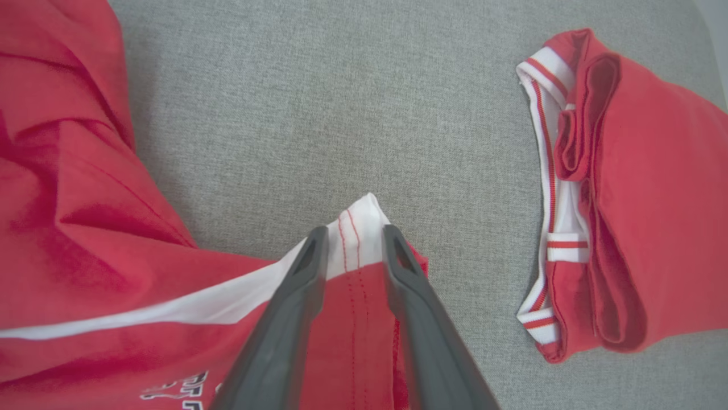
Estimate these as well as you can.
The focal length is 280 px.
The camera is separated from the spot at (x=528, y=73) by 0.167 m.
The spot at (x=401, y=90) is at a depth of 0.157 m.
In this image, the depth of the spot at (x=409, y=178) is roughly 0.151 m.
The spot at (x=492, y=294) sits 0.153 m from the camera.
